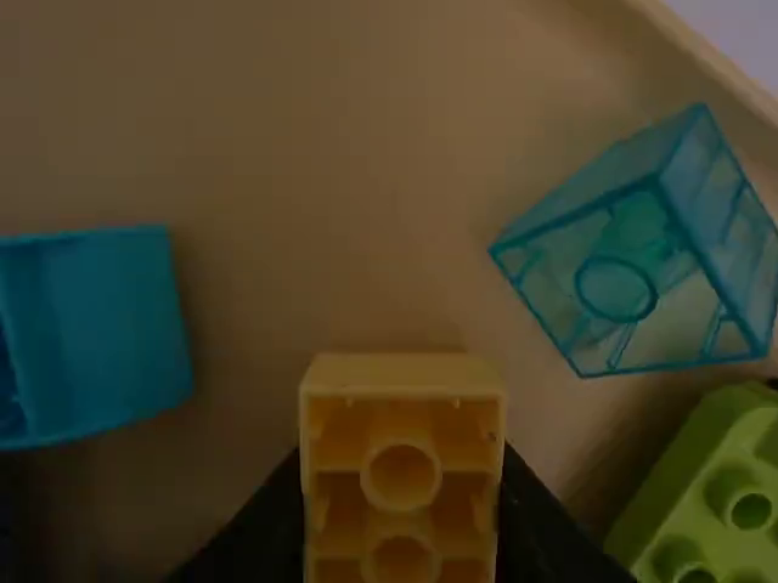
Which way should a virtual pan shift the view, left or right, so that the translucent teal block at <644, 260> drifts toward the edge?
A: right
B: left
B
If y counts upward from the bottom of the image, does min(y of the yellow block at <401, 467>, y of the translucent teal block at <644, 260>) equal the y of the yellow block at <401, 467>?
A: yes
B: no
A
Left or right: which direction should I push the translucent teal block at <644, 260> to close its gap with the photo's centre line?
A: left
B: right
A
